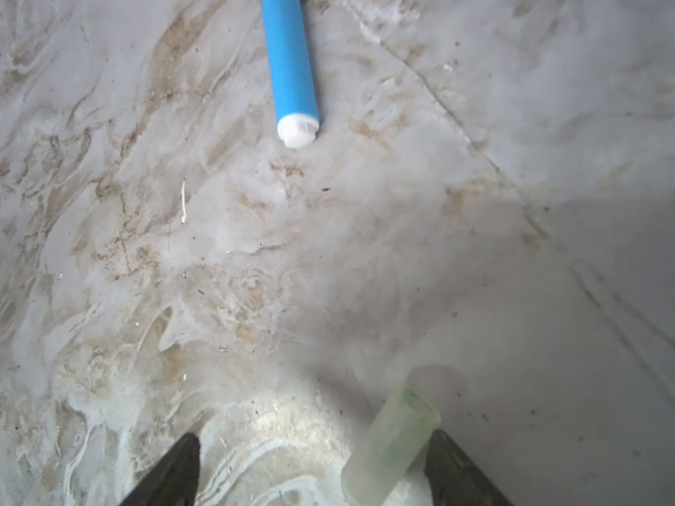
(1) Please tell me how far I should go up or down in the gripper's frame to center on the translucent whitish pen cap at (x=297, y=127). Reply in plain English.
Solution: You'd move 7.9 cm up.
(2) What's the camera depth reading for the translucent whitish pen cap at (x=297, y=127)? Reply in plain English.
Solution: Looks like 11.1 cm.
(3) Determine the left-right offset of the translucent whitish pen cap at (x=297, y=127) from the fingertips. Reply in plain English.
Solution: Just about 0.7 cm left.
